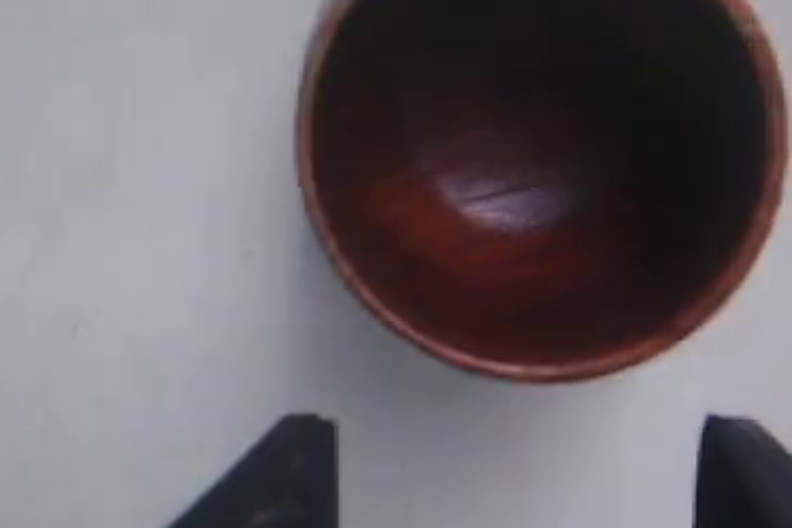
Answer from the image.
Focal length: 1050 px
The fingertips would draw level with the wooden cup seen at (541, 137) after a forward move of 3.7 in.
